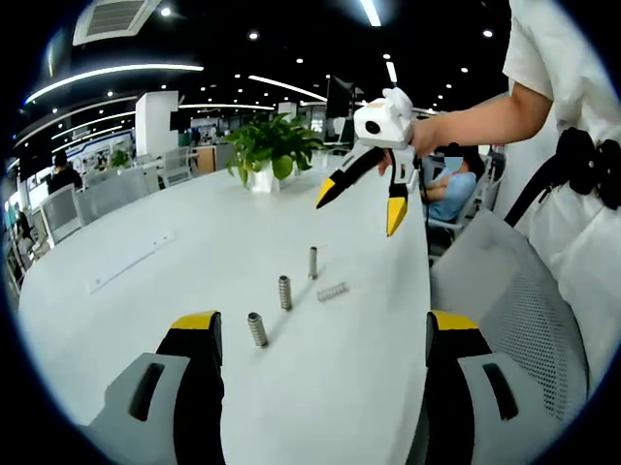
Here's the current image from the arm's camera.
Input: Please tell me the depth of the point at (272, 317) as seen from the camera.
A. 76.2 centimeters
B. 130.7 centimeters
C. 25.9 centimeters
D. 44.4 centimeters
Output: C
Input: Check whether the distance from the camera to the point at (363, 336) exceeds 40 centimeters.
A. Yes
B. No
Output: B
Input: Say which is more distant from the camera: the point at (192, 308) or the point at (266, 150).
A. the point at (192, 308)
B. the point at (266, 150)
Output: B
